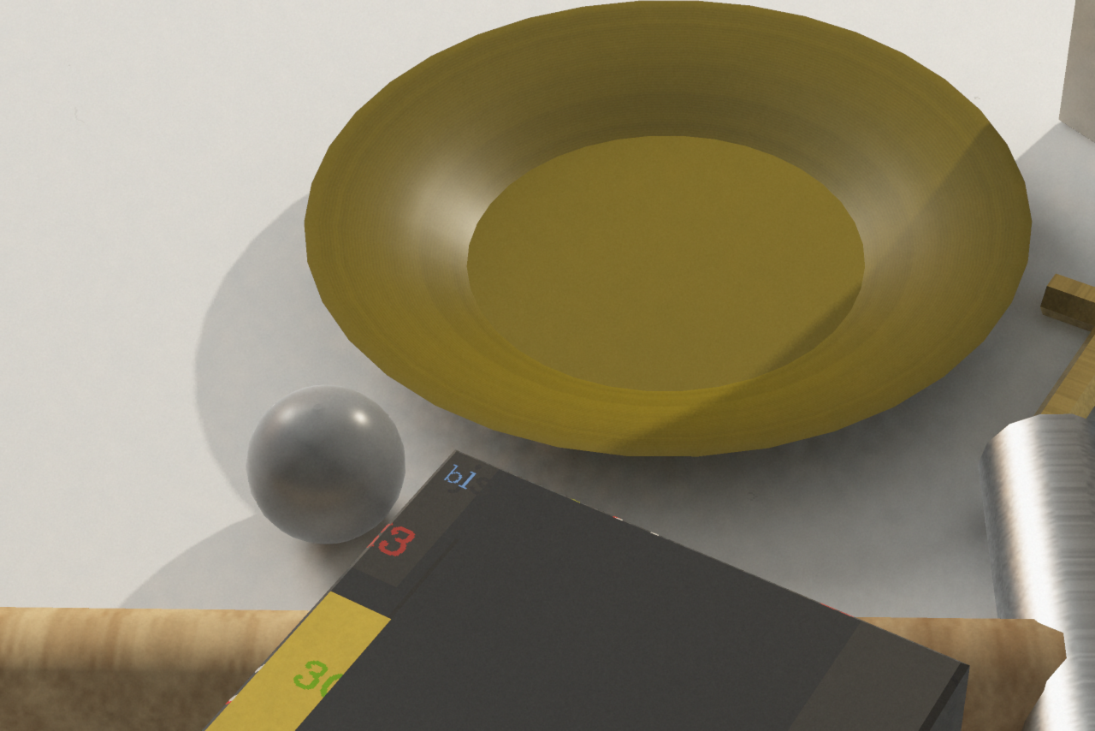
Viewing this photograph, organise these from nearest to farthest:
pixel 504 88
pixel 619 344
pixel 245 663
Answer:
pixel 245 663
pixel 619 344
pixel 504 88

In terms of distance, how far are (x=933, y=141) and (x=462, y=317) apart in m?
0.11

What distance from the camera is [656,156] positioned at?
52.1 centimetres

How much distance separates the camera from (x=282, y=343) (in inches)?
19.08

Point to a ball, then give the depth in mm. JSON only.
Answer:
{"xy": [325, 464], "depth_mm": 421}

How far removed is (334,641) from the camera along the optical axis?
24.8cm

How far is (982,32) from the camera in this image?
22.03 inches

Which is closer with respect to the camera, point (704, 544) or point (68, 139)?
point (704, 544)

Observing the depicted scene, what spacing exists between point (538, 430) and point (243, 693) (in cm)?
19.6

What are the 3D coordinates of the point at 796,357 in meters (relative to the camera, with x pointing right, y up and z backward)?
(0.051, 0.002, -0.470)

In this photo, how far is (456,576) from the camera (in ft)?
0.83

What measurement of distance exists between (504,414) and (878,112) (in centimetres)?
13.0

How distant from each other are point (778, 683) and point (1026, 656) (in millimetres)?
151

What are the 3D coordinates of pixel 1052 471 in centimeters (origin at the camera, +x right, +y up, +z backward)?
(9.1, -1.9, -41.2)

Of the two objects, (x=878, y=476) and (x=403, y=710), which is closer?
(x=403, y=710)

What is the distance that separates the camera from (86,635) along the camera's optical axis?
0.39 m

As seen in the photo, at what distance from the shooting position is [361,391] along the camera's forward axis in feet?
1.55

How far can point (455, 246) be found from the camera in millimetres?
498
